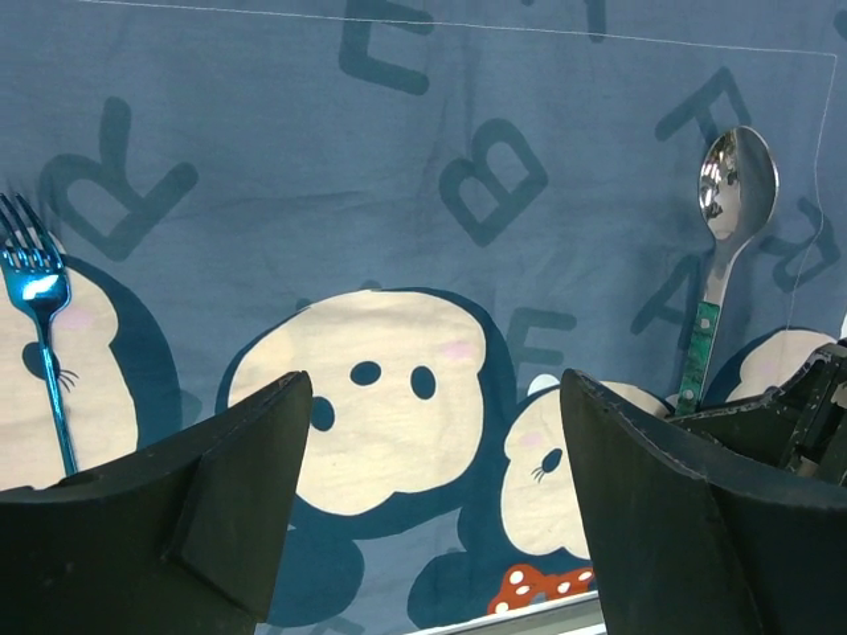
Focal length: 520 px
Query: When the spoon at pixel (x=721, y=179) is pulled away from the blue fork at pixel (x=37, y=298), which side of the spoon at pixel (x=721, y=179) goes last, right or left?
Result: Left
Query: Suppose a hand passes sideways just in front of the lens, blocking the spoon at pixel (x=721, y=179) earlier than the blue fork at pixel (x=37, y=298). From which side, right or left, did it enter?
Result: Right
